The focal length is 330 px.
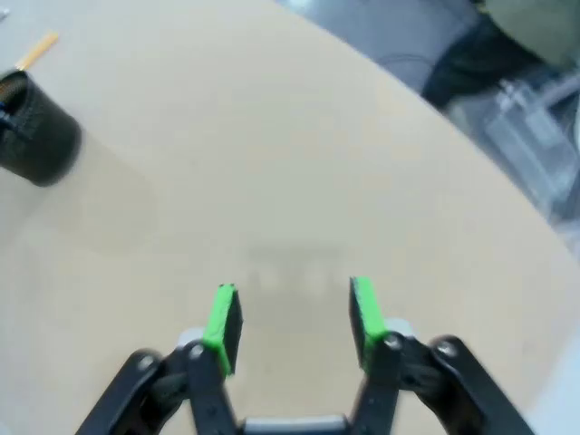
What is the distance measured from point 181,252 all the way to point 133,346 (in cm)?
9.5

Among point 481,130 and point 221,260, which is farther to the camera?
point 481,130

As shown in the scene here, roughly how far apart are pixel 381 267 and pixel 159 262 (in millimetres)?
192

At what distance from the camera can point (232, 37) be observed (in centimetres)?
30.6

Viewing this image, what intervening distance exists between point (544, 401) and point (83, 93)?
0.641 metres

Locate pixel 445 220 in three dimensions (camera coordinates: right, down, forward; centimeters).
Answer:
(14.8, -0.3, 29.1)

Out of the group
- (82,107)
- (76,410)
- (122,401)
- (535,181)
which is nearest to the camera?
(122,401)

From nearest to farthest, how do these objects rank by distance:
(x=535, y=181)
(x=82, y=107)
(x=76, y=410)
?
1. (x=76, y=410)
2. (x=82, y=107)
3. (x=535, y=181)

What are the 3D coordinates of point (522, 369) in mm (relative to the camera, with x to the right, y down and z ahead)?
(259, 163, 276)

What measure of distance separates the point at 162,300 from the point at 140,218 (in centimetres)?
7.3

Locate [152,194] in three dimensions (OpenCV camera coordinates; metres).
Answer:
(-0.121, -0.026, 0.271)

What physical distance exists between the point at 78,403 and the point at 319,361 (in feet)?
0.776

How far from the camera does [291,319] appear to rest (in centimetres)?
26.6

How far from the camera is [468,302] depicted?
0.922 feet

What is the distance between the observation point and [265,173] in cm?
28.3

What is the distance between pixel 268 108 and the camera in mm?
294

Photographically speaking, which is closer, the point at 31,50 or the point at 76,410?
the point at 76,410

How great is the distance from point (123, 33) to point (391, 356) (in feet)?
1.311

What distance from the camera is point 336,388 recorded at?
260 millimetres

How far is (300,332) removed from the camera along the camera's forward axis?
26.5 centimetres

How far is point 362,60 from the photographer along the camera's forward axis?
1.026ft

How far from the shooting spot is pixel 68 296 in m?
0.249
